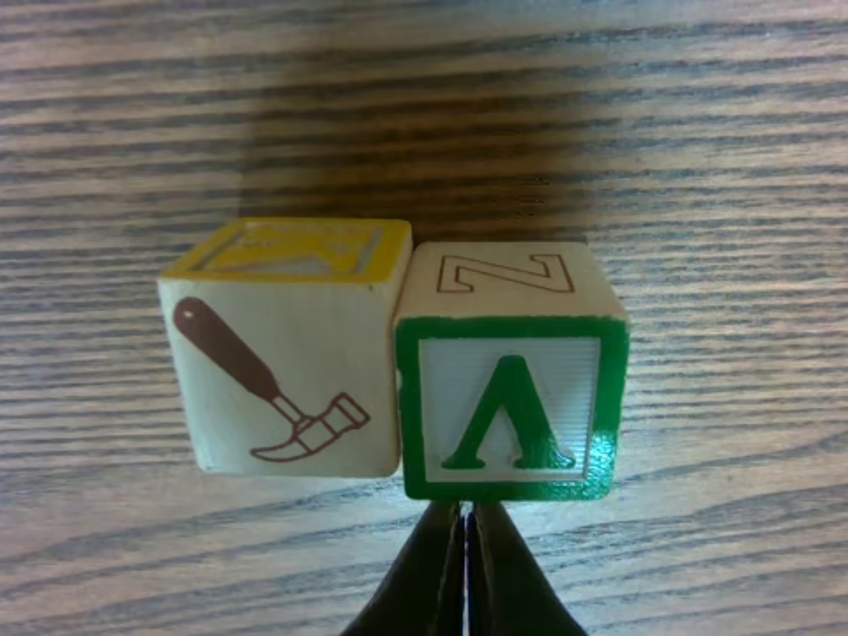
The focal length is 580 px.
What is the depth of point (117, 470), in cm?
12.0
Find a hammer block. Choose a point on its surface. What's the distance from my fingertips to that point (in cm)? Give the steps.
Where the fingertips would meet: at (462, 526), depth ≈ 9.5 cm
Hammer block: at (278, 361), depth ≈ 7.4 cm
Ahead = object depth − fingertip depth = 7.4 − 9.5 = -2.1 cm
Right of the fingertips ≈ -2.4 cm
Down from the fingertips ≈ -2.9 cm
Total distance = √(ahead² + right² + down²) = √((-2.1)² + (-2.4)² + (-2.9)²) = 4.3 cm
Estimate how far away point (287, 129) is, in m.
0.091
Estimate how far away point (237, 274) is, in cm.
7.3
